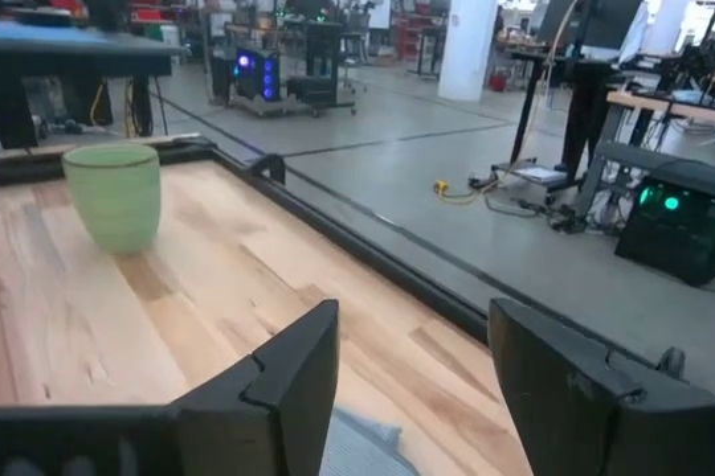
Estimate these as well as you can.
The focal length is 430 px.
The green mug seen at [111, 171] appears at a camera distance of 42 centimeters.
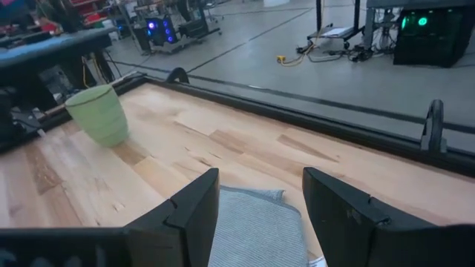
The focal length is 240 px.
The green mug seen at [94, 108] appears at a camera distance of 43 centimeters.
